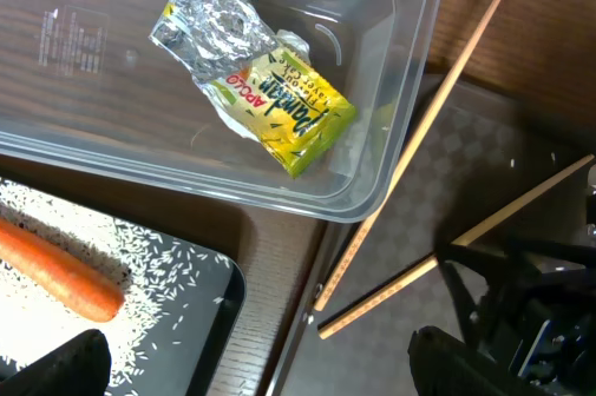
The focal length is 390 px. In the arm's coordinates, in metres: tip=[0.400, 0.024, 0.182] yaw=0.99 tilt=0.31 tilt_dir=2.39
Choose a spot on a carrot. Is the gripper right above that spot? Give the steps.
Carrot: at (71, 281)
Spot straight below the gripper: (245, 219)
Gap right in the picture ≈ -0.118 m
Gap up in the picture ≈ -0.038 m
Picture right, in the arm's axes = (cos(yaw), sin(yaw)) = (cos(0.99), sin(0.99)) = (0.549, 0.836)
Picture up, in the arm's axes = (-sin(yaw), cos(yaw)) = (-0.836, 0.549)
Move = gap right × picture right + gap up × picture up = -0.118 × (0.549, 0.836) + (-0.038) × (-0.836, 0.549) = (-0.033, -0.120) m
New position = tip + move = (0.400, 0.024) + (-0.033, -0.120) = (0.367, -0.096) m
Distance to move = √((-0.033)² + (-0.120)²) = 0.124 m
Lined up (within 0.02 m)? 0.124 ≥ 0.02, so no
